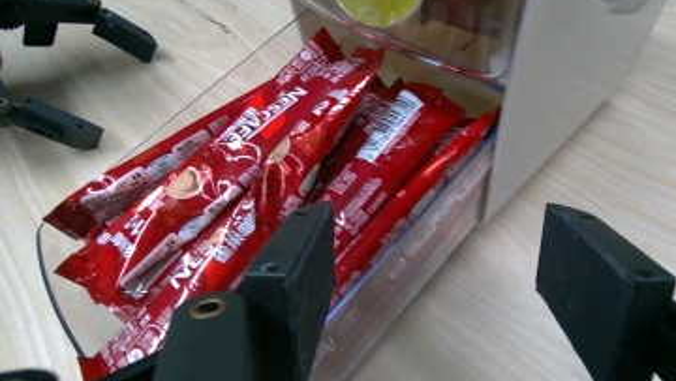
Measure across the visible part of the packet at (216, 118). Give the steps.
Physical span ≈ 14.0 cm
Opposite edges: (61, 230), (330, 37)
Span in pixels = √((330 − 61)² + (230 − 37)²) = 331 px
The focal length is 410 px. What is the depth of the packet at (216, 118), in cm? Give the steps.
Distance = focal length × physical span ÷ span in pixels = 410 × 14.0 ÷ 331 = 17.3 cm
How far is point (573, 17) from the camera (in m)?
0.14
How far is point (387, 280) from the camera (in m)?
0.15
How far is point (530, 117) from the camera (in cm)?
16.1
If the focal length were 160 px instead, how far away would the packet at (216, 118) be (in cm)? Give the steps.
Distance = focal length × physical span ÷ span in pixels = 160 × 14.0 ÷ 331 = 6.8 cm
